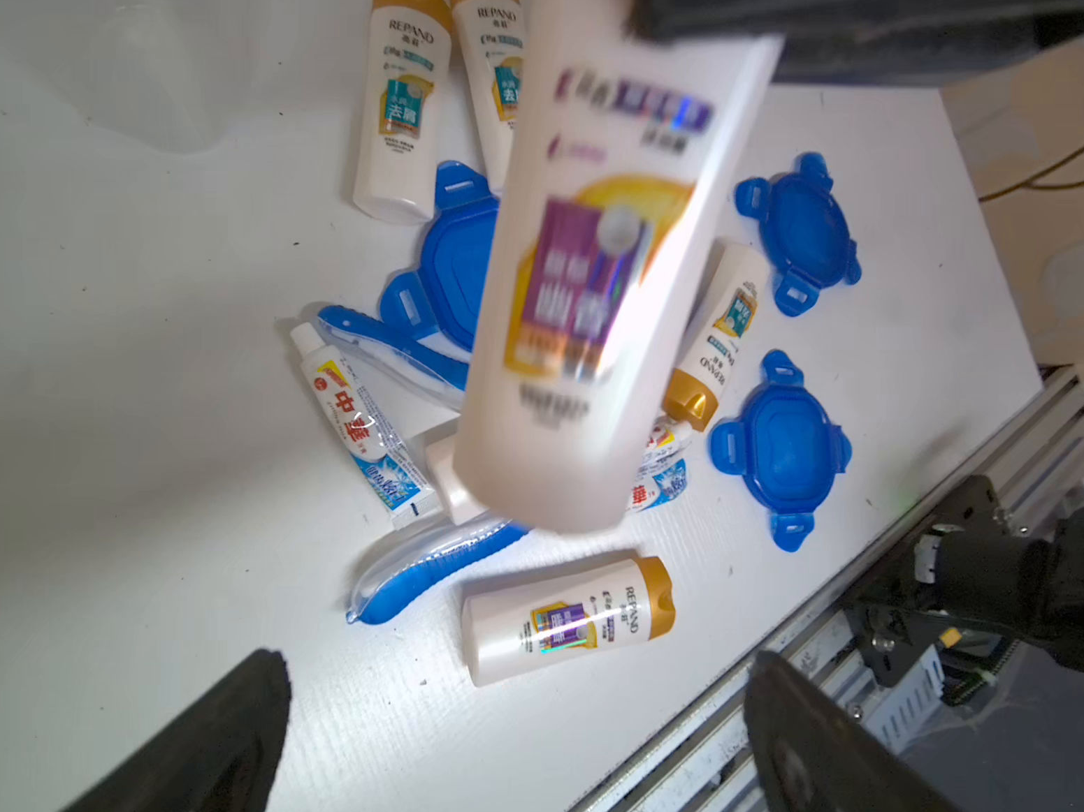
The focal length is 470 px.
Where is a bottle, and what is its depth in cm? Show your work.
Pixel: (404, 139)
Edge pixels: (364, 102), (438, 110)
Span in the image = sqrt((438 - 364)^2 + (110 - 102)^2) = 74 px
Physical span ≈ 3.7 cm
Depth = focal length * physical span / span in the image = 470 * 3.7 / 74 = 23.5 cm
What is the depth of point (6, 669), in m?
0.181
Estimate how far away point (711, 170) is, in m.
0.076
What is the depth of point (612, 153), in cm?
7.6
